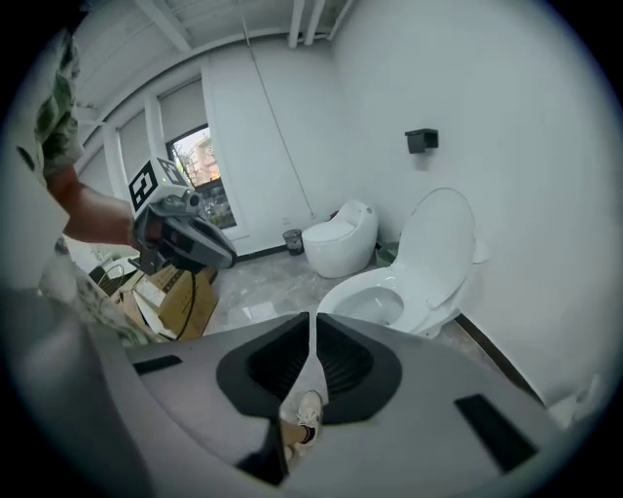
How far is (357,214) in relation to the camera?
1196 mm

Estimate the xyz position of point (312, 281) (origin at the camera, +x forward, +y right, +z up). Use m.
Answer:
(1.373, -0.001, -0.369)

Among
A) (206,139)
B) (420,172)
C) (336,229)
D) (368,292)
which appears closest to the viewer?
(368,292)

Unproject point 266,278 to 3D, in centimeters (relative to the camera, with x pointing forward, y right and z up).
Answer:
(153.4, -50.9, -38.9)

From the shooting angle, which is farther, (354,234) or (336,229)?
(336,229)

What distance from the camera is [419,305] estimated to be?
1.709ft

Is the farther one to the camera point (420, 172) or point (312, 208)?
point (312, 208)

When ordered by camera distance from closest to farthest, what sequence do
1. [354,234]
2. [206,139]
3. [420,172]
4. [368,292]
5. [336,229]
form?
1. [368,292]
2. [420,172]
3. [354,234]
4. [336,229]
5. [206,139]

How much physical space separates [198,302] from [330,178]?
1896mm

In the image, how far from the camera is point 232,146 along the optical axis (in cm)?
136.9

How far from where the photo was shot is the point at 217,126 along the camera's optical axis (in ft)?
4.039

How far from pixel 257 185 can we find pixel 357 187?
47.39 inches

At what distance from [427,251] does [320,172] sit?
1498mm

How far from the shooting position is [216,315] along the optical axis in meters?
1.132

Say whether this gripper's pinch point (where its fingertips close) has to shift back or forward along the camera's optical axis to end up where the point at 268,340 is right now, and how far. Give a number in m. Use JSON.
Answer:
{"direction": "back", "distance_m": 0.036}

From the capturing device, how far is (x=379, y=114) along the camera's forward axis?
0.920m

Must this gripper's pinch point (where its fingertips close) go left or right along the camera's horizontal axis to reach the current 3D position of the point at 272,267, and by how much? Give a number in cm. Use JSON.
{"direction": "left", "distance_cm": 48.0}

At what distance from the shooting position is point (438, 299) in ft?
1.505

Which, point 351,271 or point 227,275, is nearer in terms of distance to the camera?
point 351,271

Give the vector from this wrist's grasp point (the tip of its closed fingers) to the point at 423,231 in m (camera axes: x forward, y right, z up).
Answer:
(0.446, 0.490, 0.100)

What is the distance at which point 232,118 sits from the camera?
4.025 ft

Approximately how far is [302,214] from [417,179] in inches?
52.65

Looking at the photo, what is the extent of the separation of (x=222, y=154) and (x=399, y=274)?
201.5 centimetres

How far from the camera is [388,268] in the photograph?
0.738m

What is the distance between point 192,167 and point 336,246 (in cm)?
215.9

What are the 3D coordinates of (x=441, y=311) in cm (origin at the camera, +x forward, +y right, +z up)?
(45.1, 51.9, -27.9)

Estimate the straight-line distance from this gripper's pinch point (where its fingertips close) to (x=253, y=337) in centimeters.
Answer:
4.3
